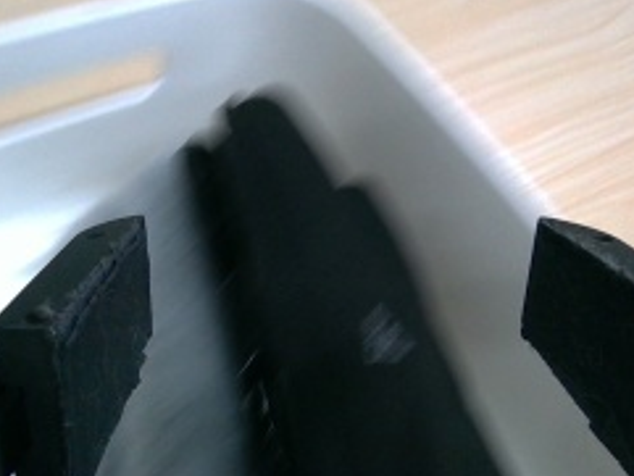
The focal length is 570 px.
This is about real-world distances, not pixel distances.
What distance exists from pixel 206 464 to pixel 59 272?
16.0cm

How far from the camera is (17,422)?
0.07m

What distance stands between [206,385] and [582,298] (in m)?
0.17

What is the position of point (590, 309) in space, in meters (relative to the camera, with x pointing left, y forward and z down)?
(-0.040, 0.087, 0.010)

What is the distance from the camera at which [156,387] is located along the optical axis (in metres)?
0.22

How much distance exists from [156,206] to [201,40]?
77 millimetres

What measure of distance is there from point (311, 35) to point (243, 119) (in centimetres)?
4.6

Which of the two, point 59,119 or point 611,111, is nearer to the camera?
point 59,119

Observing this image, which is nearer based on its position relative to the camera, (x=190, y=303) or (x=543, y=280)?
(x=543, y=280)

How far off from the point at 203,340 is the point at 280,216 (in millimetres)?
72

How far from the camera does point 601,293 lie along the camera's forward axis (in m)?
0.09

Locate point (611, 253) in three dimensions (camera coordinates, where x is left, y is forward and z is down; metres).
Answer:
(-0.043, 0.086, 0.002)

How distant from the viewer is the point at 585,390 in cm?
8.9

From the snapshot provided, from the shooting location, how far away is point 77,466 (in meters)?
0.07

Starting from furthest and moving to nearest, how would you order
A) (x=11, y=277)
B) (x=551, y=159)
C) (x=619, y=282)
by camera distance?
(x=551, y=159)
(x=11, y=277)
(x=619, y=282)

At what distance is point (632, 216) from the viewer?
0.30 meters

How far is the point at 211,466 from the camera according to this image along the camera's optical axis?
21.5cm

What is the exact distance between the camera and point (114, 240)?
8.6cm

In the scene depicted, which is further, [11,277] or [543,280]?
[11,277]

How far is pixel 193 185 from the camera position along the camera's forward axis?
0.25 meters

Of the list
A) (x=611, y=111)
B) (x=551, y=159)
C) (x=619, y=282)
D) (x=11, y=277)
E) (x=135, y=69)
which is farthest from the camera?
(x=611, y=111)

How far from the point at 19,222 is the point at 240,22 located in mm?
126

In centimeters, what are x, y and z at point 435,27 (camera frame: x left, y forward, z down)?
(-7.0, 33.7, -12.5)
